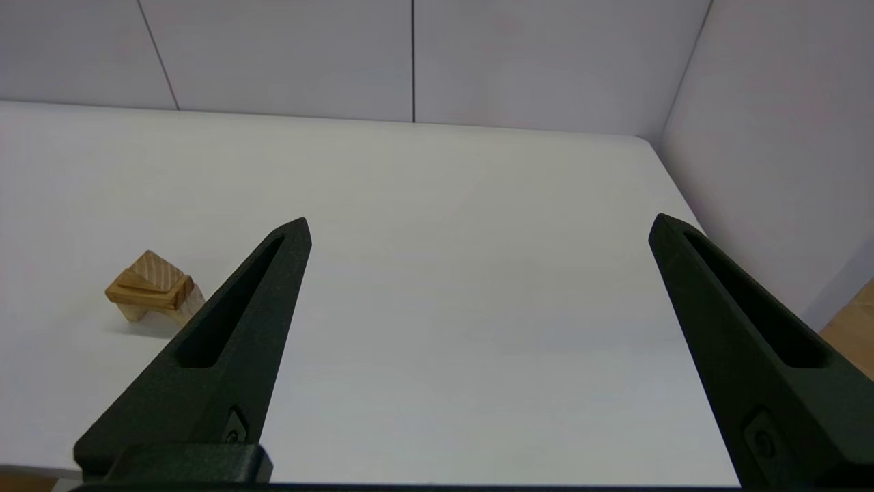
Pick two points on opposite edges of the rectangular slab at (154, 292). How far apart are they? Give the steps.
Real size: about 6.6 cm
Opposite edges: (105, 293), (189, 292)
Apparent size = sqrt((189 - 105)^2 + (293 - 292)^2) = 84 px
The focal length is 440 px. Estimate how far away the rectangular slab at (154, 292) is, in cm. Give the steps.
Depth = focal length * real size / apparent size = 440 * 6.6 / 84 = 34.6 cm
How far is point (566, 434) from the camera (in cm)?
31.2
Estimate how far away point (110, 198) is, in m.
0.538
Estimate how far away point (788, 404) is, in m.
0.072
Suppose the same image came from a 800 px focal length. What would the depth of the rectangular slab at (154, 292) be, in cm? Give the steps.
Depth = focal length * real size / apparent size = 800 * 6.6 / 84 = 62.9 cm
